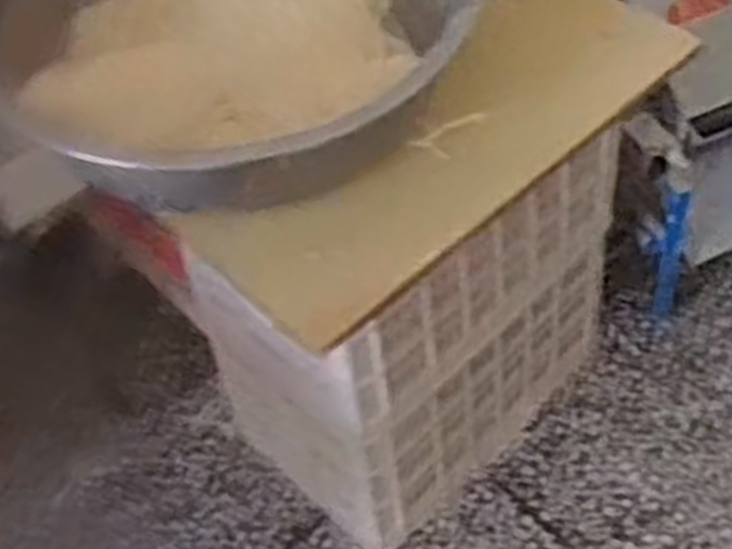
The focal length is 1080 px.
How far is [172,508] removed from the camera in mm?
1572

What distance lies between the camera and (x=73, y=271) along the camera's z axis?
1.734 metres

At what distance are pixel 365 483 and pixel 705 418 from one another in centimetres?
54.0

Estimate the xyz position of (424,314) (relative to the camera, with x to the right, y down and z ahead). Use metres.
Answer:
(0.067, 0.044, 1.240)

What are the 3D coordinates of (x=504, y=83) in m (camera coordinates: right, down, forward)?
(0.164, -0.228, 1.268)

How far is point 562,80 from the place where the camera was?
1263 mm

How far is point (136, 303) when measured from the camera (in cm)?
175.3

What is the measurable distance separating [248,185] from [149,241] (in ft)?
2.416

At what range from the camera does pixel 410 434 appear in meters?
1.358

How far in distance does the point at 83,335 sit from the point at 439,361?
704mm

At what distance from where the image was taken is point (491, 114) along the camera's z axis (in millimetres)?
1232

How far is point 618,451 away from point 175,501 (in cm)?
63.8

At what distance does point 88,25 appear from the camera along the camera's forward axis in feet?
3.936

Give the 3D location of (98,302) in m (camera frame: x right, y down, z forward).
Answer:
(-0.428, 0.041, 1.751)

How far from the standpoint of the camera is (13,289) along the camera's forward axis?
172.7 centimetres

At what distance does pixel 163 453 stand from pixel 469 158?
0.739 m

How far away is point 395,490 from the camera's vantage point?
1424mm

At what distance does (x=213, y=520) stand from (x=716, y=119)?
2.995ft
